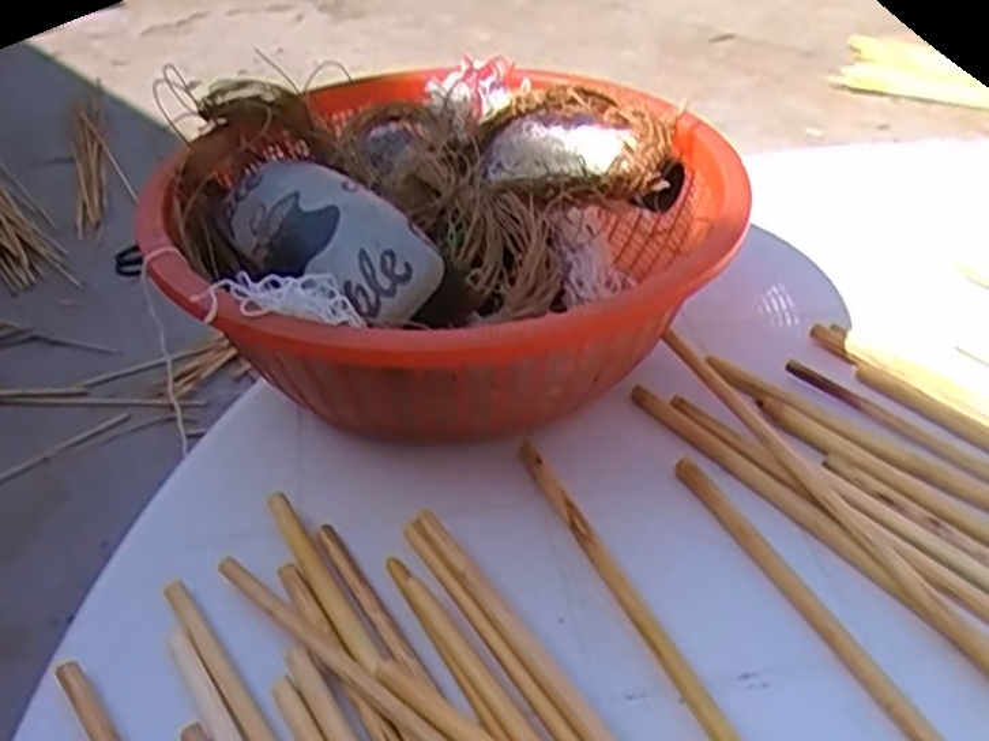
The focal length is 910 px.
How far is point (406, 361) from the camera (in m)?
0.364
